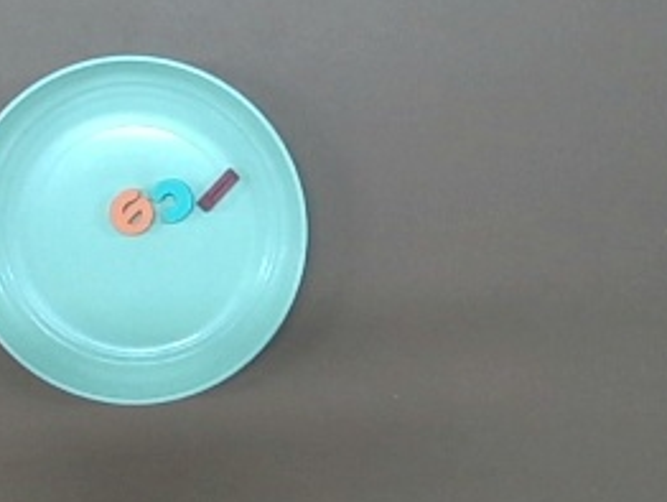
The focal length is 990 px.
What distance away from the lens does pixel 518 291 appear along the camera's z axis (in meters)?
0.605

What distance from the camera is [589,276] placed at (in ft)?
1.998

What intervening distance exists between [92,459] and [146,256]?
0.131 meters

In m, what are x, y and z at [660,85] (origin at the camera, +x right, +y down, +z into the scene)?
(0.185, -0.095, 0.599)

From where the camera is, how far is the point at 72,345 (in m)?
0.562

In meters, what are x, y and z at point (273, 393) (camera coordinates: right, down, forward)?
(-0.037, 0.085, 0.593)

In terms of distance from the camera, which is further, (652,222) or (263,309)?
(652,222)

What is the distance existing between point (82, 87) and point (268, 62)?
107 millimetres

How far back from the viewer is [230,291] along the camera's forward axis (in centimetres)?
57.2

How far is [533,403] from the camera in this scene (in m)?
0.615

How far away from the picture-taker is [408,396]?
0.604m

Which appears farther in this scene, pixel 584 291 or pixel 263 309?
pixel 584 291

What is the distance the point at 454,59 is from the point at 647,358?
212mm

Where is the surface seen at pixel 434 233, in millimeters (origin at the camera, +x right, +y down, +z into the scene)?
(57, -11, 593)

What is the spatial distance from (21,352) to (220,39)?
0.213 m

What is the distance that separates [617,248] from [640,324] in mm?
48

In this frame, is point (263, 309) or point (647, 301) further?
point (647, 301)

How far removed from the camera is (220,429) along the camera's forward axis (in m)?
0.592

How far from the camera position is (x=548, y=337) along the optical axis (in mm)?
611

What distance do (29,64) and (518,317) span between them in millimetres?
322

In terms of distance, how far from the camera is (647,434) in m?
0.627
